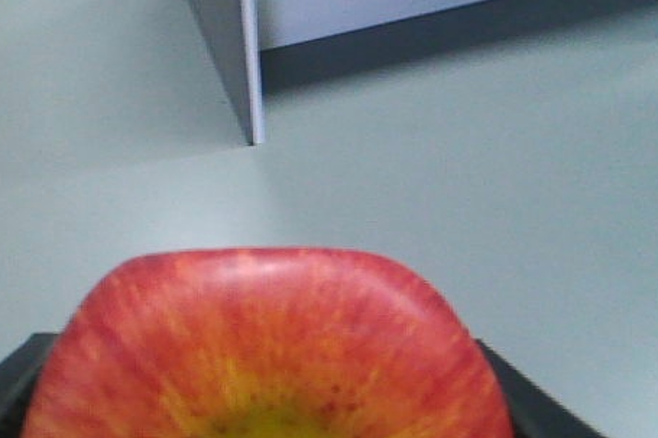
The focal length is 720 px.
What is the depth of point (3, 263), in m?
1.40
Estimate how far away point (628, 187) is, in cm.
143.2
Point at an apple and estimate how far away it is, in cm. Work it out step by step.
Position in the image: (250, 412)
Endpoints: (26, 413), (508, 413)
Size in pixels = 508 - 26 = 482 px
True size ≈ 6.0 cm
Depth = focal length · true size / size in pixels = 720 · 6.0 / 482 = 9.0 cm
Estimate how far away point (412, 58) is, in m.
1.71
